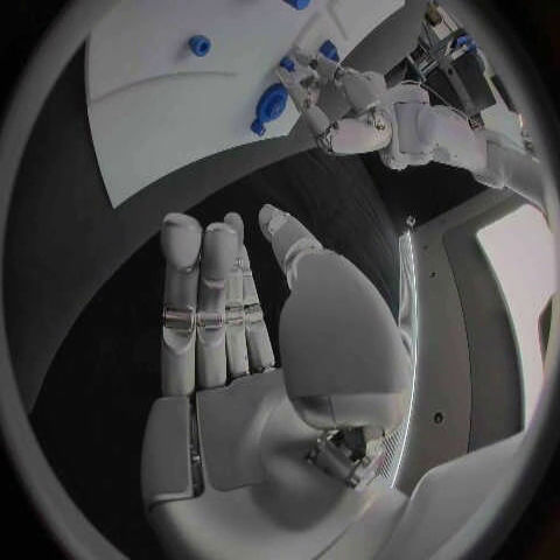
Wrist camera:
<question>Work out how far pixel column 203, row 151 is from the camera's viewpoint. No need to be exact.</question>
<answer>187 mm or so.</answer>
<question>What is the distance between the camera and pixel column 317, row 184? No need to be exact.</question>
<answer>I'd estimate 1169 mm.</answer>
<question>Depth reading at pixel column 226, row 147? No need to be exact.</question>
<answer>About 222 mm.</answer>
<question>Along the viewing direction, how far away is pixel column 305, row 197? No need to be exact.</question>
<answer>1066 mm.</answer>
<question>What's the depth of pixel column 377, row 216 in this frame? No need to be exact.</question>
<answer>It's 1688 mm away.</answer>
